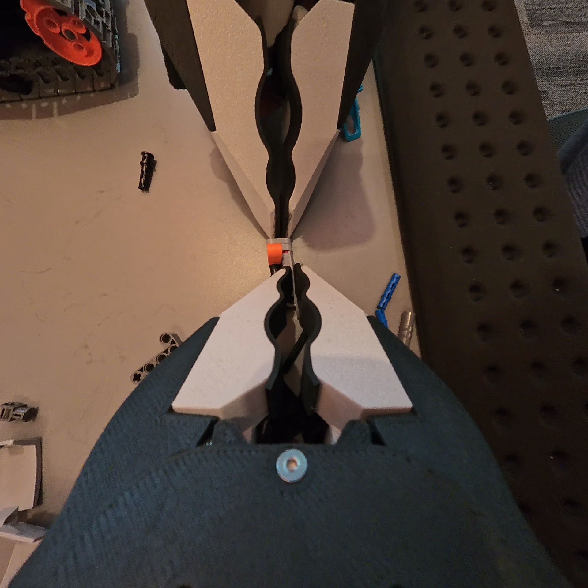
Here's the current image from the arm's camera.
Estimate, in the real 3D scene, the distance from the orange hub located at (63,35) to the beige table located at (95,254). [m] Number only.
0.138
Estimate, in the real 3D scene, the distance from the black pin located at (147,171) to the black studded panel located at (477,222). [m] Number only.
0.206
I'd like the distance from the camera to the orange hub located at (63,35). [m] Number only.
0.154
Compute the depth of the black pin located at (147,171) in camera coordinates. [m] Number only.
0.161
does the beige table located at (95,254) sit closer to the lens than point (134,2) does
yes
